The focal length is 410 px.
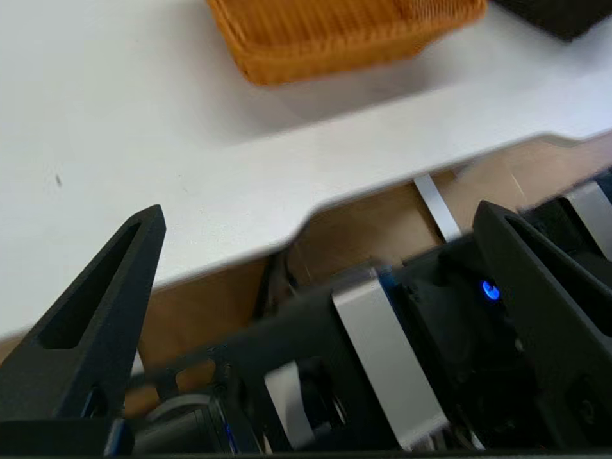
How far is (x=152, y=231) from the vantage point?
10.8cm

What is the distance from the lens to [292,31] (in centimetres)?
49.2

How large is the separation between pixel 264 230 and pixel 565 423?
331 mm

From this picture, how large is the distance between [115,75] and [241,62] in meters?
0.136

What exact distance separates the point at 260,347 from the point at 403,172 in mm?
243

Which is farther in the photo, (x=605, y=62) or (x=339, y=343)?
(x=605, y=62)

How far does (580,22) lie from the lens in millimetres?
557

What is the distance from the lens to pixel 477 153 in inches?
19.47

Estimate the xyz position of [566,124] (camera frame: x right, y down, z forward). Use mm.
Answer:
(338, -136, 544)

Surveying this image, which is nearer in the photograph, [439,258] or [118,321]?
[118,321]

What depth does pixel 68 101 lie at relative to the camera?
39.9 centimetres

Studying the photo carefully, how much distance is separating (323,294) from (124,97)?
0.282 metres

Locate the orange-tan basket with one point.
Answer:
[340, 33]

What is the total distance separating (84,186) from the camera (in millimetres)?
375

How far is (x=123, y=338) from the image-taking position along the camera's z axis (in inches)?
3.40

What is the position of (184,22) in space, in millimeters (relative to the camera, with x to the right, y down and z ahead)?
(-138, -234, 464)

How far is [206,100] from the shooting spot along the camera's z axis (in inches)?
17.13

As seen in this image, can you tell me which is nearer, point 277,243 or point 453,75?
point 277,243
